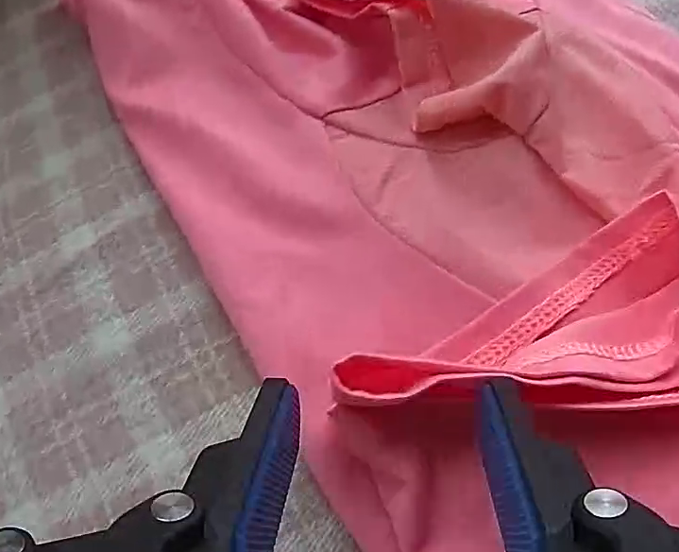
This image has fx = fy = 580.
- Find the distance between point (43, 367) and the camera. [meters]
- 0.164 m.
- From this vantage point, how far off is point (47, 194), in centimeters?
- 19.4 cm.
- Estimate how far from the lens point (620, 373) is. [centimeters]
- 13.3 cm.
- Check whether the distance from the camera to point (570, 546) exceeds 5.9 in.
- No.
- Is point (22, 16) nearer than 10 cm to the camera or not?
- No.
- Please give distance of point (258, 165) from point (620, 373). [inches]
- 4.9 in.
